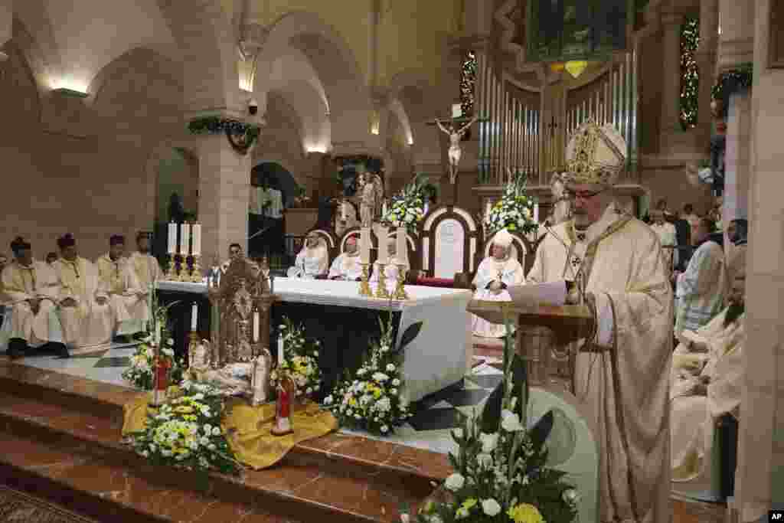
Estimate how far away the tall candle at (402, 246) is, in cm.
509.0
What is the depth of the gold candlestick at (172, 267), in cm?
602.3
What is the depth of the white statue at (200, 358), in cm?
468.4
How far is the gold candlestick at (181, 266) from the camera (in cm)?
596.7
